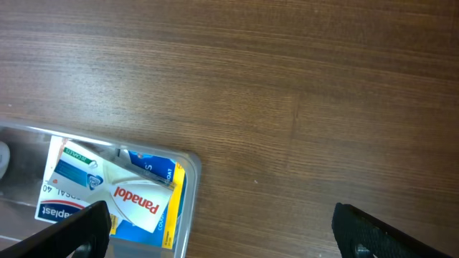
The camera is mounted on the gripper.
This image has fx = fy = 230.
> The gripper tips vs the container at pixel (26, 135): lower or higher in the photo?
Lower
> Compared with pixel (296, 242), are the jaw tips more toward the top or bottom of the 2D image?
Top
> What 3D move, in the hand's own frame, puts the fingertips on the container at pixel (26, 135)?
10.9 in left, then 2.7 in down, then 8.2 in forward
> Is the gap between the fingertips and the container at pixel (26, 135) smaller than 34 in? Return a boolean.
True
